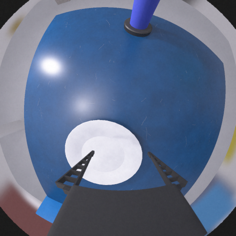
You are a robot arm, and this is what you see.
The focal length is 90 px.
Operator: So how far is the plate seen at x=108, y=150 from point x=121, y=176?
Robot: Straight-line distance, the plate seen at x=108, y=150 to point x=121, y=176: 10.4 cm.
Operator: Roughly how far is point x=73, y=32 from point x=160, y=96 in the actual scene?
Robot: Point x=73, y=32 and point x=160, y=96 are 35.3 cm apart.
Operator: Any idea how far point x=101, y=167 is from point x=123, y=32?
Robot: The real-world distance between point x=101, y=167 and point x=123, y=32 is approximately 43.0 cm.
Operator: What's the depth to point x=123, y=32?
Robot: From the lens, point x=123, y=32 is about 19.4 cm away.
